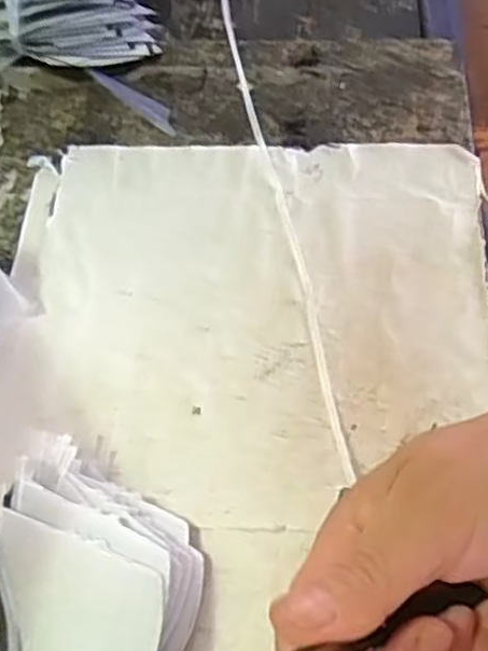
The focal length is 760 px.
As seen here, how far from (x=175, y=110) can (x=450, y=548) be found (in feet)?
1.12

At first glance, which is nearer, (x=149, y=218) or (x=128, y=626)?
(x=128, y=626)

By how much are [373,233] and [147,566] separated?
21.6 cm

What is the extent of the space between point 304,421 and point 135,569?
0.11 meters

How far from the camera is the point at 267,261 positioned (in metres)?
0.41

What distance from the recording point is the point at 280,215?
42.8cm

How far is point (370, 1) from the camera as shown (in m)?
0.52

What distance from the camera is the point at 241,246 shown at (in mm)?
420

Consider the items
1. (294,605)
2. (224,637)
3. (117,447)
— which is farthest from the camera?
(117,447)

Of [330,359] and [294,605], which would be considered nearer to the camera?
[294,605]

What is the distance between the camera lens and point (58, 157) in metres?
0.46

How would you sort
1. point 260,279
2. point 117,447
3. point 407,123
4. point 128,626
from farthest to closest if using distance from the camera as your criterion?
point 407,123, point 260,279, point 117,447, point 128,626

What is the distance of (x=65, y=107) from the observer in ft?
1.58

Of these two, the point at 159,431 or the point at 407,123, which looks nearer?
the point at 159,431

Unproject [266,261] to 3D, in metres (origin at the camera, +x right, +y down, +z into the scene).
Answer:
(0.013, -0.035, 0.415)

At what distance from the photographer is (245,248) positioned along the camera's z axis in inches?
16.50

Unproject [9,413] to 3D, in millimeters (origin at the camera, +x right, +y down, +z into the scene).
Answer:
(-114, 43, 381)

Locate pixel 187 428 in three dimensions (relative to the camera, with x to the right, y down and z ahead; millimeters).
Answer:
(-27, 50, 372)

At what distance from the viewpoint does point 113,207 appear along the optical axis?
43.8 cm

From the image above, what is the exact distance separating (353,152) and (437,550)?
0.29 m

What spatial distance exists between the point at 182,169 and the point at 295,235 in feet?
0.27

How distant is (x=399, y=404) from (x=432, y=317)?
5.3 centimetres

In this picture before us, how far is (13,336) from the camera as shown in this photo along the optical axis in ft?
1.32
